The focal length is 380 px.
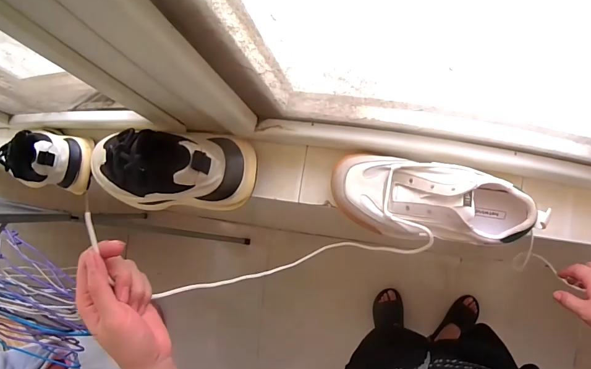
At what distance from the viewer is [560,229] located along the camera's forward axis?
433mm

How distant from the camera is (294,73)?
388 millimetres

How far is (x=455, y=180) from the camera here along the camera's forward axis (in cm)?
40.1

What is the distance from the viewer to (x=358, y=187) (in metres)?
0.454

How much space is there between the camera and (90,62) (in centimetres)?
35.2

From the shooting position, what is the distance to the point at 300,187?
0.536 m

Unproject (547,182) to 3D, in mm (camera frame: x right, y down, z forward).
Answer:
(346, -9, 447)

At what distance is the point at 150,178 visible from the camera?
455mm

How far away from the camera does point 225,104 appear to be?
0.449m

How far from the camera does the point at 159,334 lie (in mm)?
341

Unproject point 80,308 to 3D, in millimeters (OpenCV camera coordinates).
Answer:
(-209, 105, 304)
